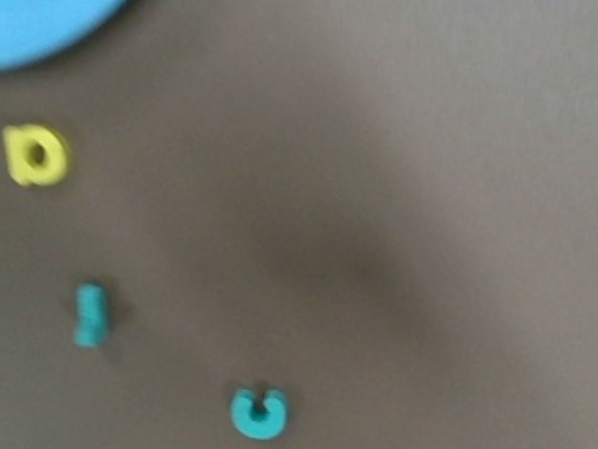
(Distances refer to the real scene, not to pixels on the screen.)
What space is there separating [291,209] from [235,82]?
0.059 meters

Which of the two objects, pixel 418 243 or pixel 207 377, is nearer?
pixel 418 243

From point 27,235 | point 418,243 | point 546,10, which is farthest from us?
point 27,235

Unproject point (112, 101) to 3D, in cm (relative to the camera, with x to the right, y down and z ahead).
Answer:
(-8.0, -5.3, 31.1)

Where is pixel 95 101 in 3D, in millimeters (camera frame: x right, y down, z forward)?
(-88, -53, 312)

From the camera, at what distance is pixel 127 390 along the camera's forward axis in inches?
13.57

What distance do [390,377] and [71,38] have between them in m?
0.197

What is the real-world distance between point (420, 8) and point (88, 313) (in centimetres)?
19.5

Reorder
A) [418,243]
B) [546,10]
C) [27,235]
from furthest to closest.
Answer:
[27,235]
[418,243]
[546,10]

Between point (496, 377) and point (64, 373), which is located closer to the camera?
point (496, 377)

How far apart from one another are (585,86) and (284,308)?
15.7 centimetres

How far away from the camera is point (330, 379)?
0.330m

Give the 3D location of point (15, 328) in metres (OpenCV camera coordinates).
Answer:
(-0.135, 0.050, 0.344)

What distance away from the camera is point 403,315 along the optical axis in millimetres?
319

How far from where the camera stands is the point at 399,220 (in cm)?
30.9

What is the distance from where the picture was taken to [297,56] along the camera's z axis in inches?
11.72

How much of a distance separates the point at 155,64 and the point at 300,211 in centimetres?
8.8

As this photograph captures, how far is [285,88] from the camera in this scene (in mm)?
302

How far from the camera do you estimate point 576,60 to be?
284 mm

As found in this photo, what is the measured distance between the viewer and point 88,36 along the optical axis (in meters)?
0.306

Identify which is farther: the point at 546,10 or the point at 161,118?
the point at 161,118

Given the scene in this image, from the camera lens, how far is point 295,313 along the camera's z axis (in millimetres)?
325

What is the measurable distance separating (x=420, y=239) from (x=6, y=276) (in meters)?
0.191
